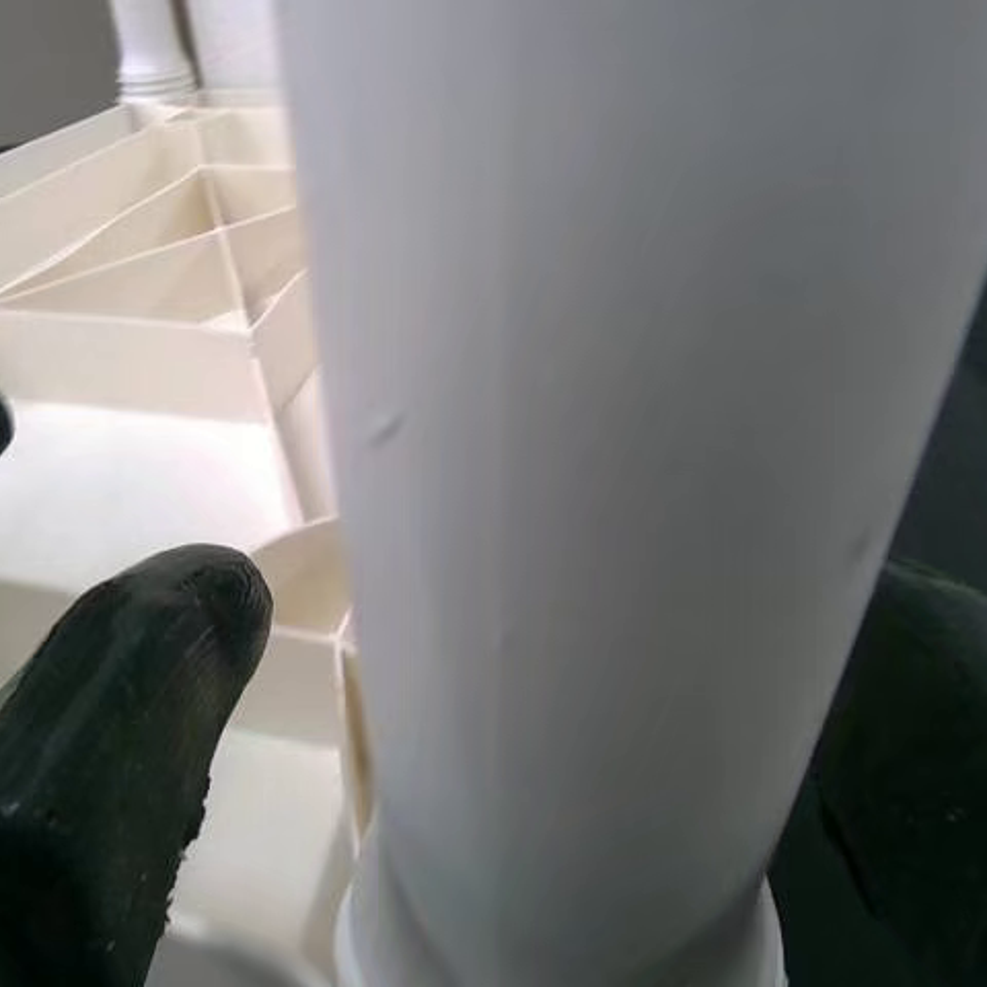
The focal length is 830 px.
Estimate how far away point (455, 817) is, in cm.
6.1
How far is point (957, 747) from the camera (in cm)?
6.6
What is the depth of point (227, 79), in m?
0.51
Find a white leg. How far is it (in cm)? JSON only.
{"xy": [155, 72], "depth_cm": 51.0}
